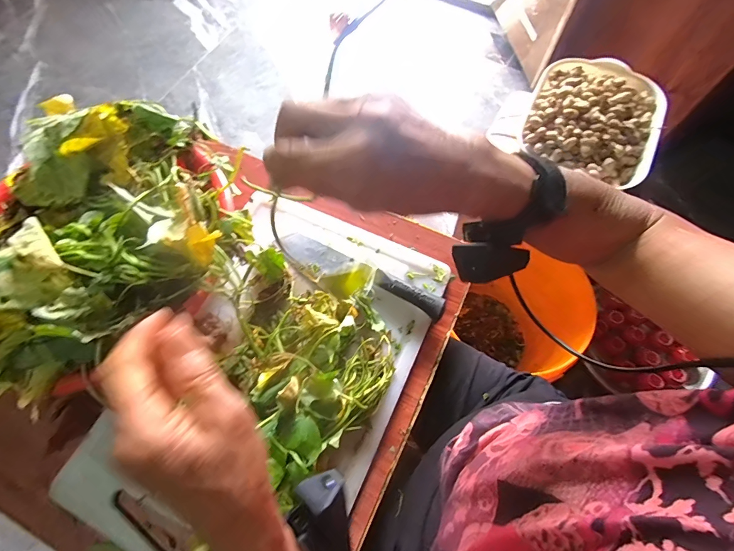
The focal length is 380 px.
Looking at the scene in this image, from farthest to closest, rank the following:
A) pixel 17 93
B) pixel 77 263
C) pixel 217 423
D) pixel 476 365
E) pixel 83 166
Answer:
1. pixel 17 93
2. pixel 476 365
3. pixel 83 166
4. pixel 77 263
5. pixel 217 423

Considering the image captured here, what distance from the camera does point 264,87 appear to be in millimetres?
1464

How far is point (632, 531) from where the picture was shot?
8.36 inches

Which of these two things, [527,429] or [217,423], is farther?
[527,429]

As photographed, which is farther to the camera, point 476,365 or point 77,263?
point 476,365

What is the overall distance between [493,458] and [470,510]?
5.1 centimetres

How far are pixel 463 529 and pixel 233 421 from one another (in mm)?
251

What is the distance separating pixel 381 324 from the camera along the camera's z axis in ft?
1.761

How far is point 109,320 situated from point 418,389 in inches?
14.63

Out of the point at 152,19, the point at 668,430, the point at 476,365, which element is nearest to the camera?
the point at 668,430

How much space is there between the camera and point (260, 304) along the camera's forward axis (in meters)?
0.537

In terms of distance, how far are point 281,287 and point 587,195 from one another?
39.1 centimetres

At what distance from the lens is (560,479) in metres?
0.282

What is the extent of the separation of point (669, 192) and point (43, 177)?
1.950 meters

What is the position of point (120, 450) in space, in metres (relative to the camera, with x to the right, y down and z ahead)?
(-0.113, 0.081, 0.176)

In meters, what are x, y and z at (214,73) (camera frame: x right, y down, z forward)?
(-0.593, -0.785, 1.482)

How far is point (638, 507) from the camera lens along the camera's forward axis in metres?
0.226

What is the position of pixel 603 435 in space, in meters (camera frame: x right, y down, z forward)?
(0.193, 0.130, 0.311)

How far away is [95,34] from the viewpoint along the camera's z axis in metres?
1.581

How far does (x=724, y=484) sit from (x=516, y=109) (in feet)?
3.018

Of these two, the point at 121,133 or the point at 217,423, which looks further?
the point at 121,133

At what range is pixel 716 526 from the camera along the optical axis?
0.612 ft

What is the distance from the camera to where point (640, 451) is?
0.241 m
